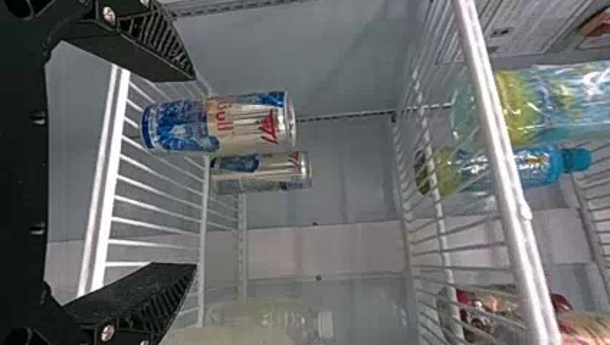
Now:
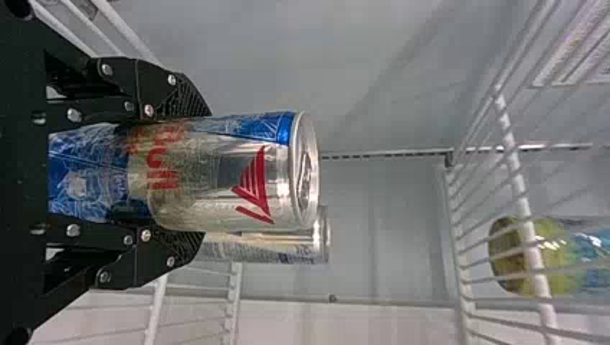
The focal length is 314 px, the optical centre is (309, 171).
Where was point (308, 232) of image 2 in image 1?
[298, 166]
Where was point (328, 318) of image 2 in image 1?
[313, 236]
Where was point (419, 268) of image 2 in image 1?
[376, 196]
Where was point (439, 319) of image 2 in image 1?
[391, 229]
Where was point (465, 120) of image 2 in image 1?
[401, 86]
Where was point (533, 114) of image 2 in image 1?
[445, 80]
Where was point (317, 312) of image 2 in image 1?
[305, 233]
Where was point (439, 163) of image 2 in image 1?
[388, 119]
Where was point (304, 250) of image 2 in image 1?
[296, 179]
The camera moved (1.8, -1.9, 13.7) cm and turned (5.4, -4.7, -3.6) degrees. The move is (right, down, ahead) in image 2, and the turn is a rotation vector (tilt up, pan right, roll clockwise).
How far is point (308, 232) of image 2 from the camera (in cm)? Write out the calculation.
In image 1: (298, 166)
Lens distortion: small
With the camera's turn undone = (298, 166) rotated by (-5.4, 4.7, 3.6) degrees = (323, 196)
Disparity in y = 196 - 232 = -36 px
Pixels from centre = 196 - 171 = 25 px
Depth = (focal length * move down - pixels from centre * move ahead) / disparity = (314 * (-1.9) - 25 * 13.7) / (-36) = (-596.6 - 342.5) / (-36) = -939.1 / (-36) = 26.1 cm
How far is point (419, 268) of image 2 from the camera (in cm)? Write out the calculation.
In image 1: (376, 196)
Lens distortion: small
With the camera's turn undone = (376, 196) rotated by (-5.4, 4.7, 3.6) degrees = (402, 232)
Disparity in y = 232 - 268 = -36 px
Pixels from centre = 232 - 171 = 61 px
Depth = (focal length * move down - pixels from centre * move ahead) / disparity = (314 * (-1.9) - 61 * 13.7) / (-36) = (-596.6 - 835.7) / (-36) = -1432.3 / (-36) = 39.8 cm
